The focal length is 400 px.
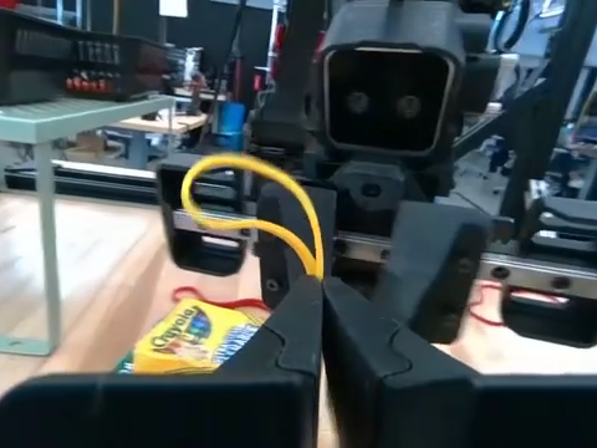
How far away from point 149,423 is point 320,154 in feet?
0.474

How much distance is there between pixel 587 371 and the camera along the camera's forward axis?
1.109ft

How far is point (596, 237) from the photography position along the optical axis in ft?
0.483

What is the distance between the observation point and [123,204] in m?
0.542

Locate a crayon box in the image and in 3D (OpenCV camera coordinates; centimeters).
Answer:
(188, 342), at (-7.1, 7.7, 25.7)

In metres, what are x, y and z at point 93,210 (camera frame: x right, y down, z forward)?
(-0.264, -0.017, 0.507)

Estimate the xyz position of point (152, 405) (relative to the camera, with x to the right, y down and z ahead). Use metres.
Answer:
(-0.013, 0.016, 0.034)

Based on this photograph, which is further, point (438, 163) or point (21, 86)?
point (21, 86)

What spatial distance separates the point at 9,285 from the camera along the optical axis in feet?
1.068

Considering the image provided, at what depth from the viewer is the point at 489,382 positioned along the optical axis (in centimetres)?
3.6

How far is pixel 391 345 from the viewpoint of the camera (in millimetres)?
68

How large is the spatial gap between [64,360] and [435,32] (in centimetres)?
27.9

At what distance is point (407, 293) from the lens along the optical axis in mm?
125

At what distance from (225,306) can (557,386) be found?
12.83 inches

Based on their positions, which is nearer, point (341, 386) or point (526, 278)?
point (341, 386)

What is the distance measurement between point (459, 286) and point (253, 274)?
0.293m

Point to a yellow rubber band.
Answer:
[256,207]

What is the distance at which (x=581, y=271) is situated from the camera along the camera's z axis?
0.146 meters

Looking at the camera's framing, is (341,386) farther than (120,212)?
No
